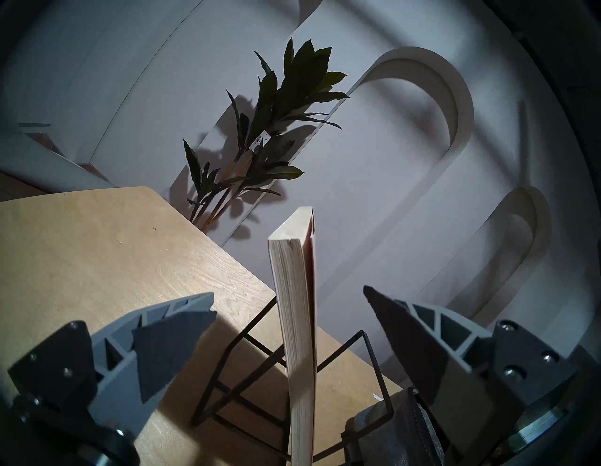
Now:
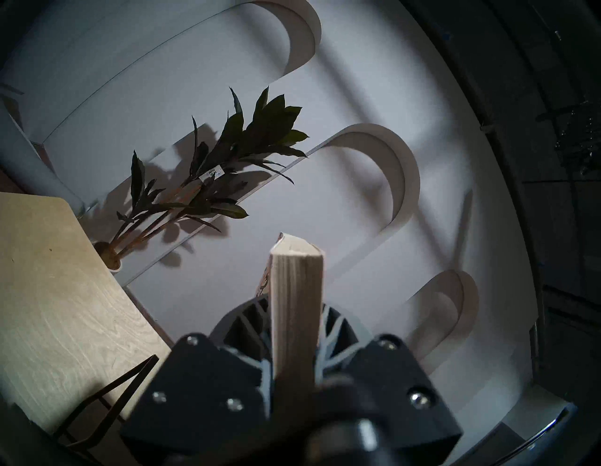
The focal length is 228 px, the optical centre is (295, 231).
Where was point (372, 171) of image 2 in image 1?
[418, 96]
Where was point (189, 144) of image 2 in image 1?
[230, 119]
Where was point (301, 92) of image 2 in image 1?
[324, 34]
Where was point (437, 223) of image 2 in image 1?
[497, 139]
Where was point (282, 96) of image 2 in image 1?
[309, 42]
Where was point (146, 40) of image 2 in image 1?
[155, 35]
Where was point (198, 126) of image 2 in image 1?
[234, 98]
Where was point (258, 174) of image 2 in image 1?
[302, 130]
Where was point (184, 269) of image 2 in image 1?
[254, 238]
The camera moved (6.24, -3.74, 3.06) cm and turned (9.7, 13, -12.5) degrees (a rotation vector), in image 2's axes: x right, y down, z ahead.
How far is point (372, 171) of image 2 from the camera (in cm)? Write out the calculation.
Same point in image 1: (418, 96)
Lens distortion: too large to triangulate
Depth ≈ 172.3 cm
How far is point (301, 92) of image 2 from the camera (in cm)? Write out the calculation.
Same point in image 1: (324, 34)
Lens distortion: too large to triangulate
Depth ≈ 138.5 cm
